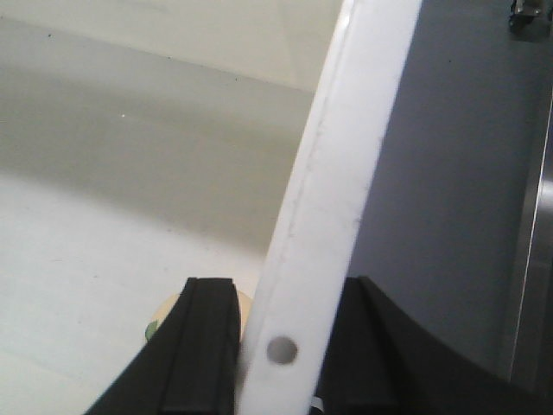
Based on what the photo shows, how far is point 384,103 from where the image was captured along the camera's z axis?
0.291 feet

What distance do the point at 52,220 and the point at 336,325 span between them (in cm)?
30.4

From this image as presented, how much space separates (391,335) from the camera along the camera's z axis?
0.267 ft

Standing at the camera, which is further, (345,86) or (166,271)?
(166,271)

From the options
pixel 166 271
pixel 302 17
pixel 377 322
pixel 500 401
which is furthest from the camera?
pixel 166 271

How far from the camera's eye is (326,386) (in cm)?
8.8

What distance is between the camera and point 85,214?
322mm

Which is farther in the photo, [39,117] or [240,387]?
[39,117]

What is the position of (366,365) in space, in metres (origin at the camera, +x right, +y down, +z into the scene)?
(0.017, 0.032, 0.079)

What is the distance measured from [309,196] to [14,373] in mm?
338

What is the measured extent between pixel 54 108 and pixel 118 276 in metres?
0.152

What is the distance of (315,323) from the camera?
0.080 meters

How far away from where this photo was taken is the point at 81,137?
336 millimetres

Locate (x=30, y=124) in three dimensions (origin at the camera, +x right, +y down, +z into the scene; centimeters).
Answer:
(-20.2, -5.6, 35.5)

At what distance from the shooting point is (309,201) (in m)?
0.085

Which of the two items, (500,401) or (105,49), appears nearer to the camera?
(500,401)

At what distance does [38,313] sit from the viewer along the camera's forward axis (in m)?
0.322

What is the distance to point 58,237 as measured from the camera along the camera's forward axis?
1.071ft

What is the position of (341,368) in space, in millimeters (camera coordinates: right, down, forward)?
(12, 32, 79)

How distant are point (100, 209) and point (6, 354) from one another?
0.127 m

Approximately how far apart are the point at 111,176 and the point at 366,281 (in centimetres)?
27.0

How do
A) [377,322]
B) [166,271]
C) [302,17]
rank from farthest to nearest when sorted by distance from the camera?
1. [166,271]
2. [302,17]
3. [377,322]

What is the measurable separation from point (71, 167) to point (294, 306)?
306 millimetres
